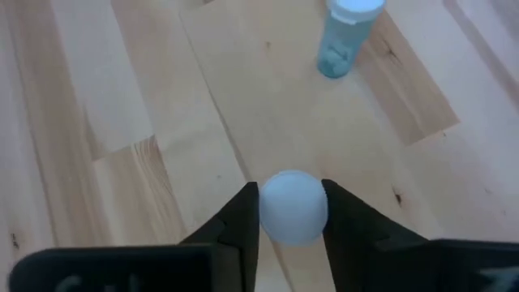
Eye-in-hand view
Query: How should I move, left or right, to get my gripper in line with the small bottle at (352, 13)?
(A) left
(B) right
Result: B
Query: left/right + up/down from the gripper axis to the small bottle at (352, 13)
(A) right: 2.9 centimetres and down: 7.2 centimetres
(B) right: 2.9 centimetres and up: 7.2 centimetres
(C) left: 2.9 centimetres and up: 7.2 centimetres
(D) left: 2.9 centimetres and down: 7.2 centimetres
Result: B
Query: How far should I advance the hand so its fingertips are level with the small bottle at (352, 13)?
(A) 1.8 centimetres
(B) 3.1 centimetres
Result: B
